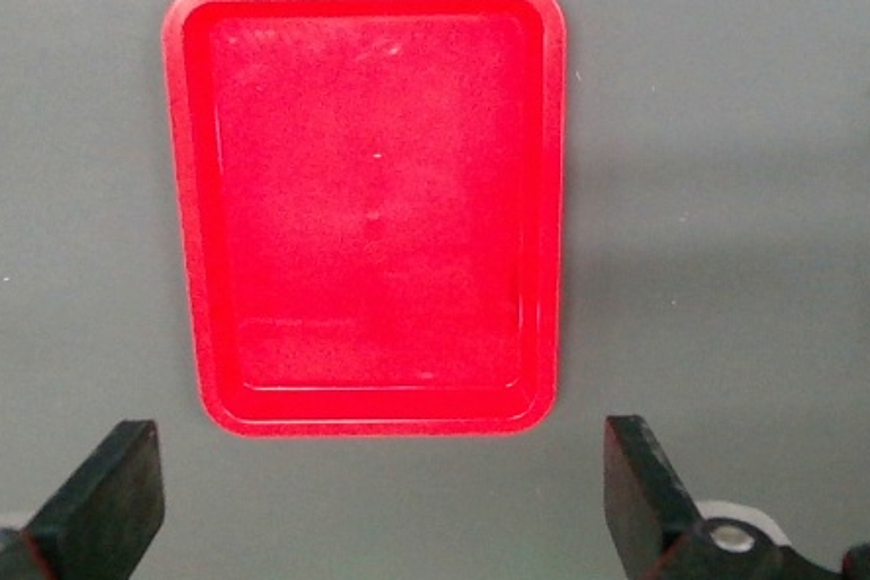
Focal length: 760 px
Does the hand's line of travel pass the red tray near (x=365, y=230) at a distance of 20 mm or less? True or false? False
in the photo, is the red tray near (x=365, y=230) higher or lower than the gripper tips Higher
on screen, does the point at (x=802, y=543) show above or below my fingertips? Below
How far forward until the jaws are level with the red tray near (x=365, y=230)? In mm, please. 398
